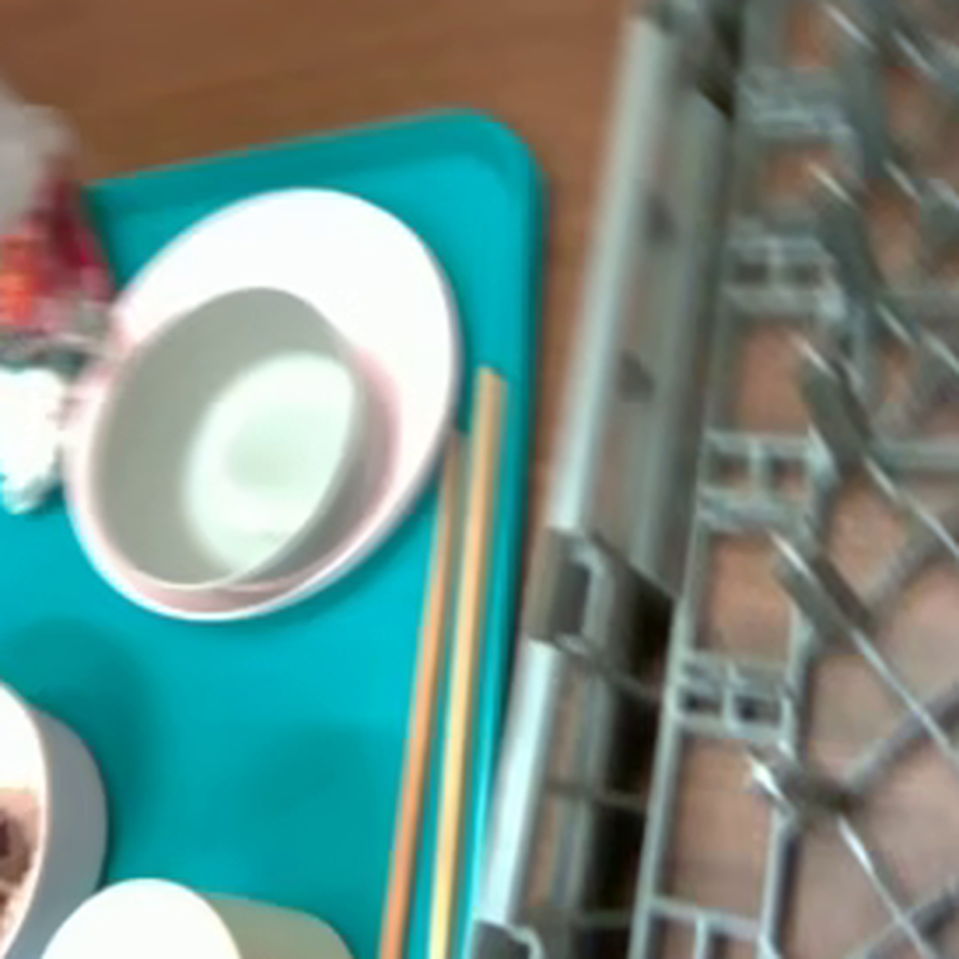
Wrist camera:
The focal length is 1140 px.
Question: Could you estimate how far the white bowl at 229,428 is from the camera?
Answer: 48.2cm

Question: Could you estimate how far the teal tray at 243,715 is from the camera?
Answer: 43.2cm

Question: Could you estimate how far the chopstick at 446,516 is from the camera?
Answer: 42.2cm

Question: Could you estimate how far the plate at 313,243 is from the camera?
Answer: 48.7cm

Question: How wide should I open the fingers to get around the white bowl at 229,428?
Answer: 11.9cm

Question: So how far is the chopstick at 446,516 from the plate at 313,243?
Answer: 13.8cm

